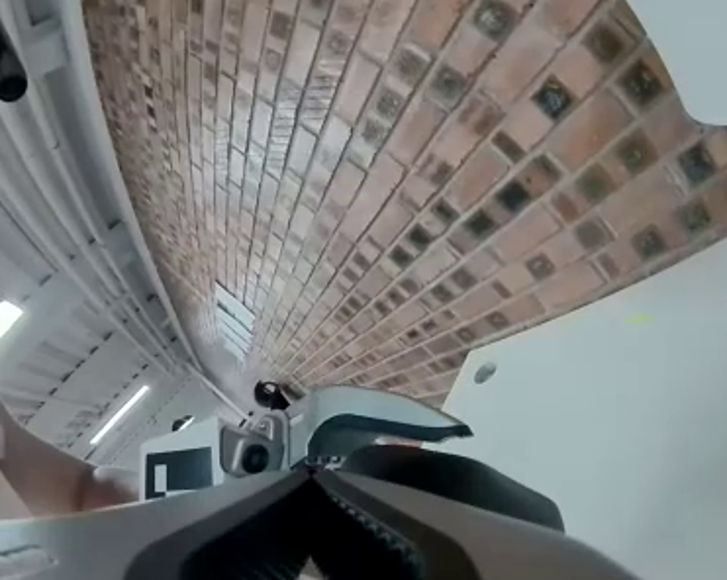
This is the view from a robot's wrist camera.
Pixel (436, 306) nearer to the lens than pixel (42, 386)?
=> Yes
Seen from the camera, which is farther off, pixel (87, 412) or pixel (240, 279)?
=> Pixel (87, 412)
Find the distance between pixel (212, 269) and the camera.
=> 1.33 m
